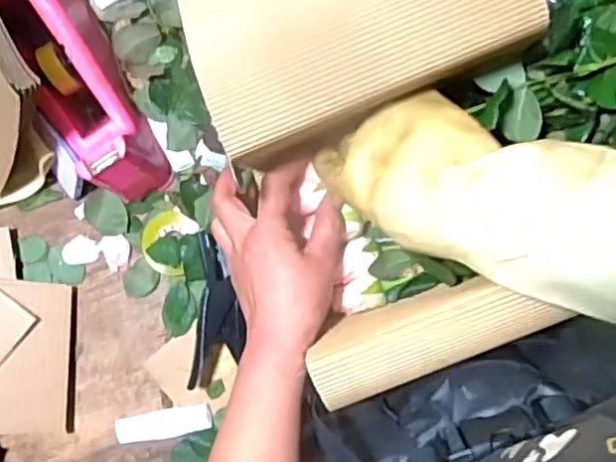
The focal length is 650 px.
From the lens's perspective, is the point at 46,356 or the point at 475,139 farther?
the point at 46,356

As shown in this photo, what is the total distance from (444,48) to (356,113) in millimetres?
69

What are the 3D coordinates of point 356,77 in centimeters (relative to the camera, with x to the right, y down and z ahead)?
(3.1, -10.1, 43.3)

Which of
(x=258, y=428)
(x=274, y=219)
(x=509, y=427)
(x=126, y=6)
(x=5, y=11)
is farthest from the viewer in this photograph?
(x=126, y=6)

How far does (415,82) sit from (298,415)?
0.235 m

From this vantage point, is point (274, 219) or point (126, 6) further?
point (126, 6)

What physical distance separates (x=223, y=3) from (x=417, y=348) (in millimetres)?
273

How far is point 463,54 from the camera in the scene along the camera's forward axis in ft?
1.394

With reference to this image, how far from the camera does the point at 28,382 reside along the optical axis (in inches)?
23.38

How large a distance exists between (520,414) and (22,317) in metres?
0.439

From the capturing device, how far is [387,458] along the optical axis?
42.5 centimetres

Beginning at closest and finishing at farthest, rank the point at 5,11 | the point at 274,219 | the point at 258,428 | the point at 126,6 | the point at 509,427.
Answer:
the point at 509,427
the point at 258,428
the point at 274,219
the point at 5,11
the point at 126,6

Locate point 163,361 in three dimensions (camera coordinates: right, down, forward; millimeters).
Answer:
(-141, 127, 617)

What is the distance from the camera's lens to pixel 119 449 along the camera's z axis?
0.621 metres

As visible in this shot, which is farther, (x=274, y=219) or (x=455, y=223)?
(x=274, y=219)

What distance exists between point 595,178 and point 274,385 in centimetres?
23.2

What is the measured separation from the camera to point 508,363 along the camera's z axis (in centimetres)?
45.4

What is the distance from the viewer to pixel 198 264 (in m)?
0.593

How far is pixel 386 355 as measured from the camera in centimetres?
43.3

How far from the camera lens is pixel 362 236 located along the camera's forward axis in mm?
521

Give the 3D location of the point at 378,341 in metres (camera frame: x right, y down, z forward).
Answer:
(0.045, 0.073, 0.431)

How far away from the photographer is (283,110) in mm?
428

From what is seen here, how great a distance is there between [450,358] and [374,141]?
0.154m
